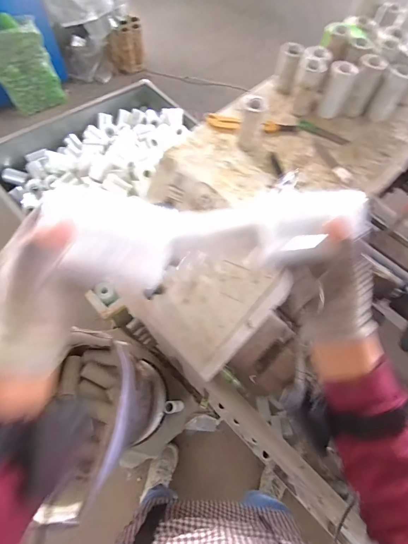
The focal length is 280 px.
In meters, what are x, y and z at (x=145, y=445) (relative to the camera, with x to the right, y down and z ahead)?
(-0.241, 0.715, 1.143)

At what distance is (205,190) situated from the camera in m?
0.464

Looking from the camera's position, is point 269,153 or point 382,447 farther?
point 269,153

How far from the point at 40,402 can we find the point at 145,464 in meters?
1.209

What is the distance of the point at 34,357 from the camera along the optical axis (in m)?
0.219

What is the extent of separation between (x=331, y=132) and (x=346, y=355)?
17.50 inches

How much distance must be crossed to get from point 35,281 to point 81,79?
9.010 feet

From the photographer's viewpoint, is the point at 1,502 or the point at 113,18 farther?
the point at 113,18

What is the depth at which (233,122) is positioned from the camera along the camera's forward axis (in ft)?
1.706

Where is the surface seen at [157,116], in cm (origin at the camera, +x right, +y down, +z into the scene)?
(-27.4, -92.0, 163.7)

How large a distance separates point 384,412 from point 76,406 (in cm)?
29.1

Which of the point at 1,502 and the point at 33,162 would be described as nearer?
the point at 1,502

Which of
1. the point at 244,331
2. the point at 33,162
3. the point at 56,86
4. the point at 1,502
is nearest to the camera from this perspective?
the point at 1,502

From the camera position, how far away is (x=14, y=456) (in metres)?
0.203

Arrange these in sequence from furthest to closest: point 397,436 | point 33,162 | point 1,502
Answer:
point 33,162 > point 397,436 > point 1,502

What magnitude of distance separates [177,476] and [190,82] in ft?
9.145

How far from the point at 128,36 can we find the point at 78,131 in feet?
4.090

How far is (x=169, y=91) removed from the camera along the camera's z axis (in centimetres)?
233.6

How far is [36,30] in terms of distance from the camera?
1792 mm

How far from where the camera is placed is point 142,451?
1111 millimetres

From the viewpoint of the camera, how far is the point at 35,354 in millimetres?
220

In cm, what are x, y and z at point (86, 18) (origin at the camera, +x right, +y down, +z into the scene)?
(-86.2, -186.0, 203.6)

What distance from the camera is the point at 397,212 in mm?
1720
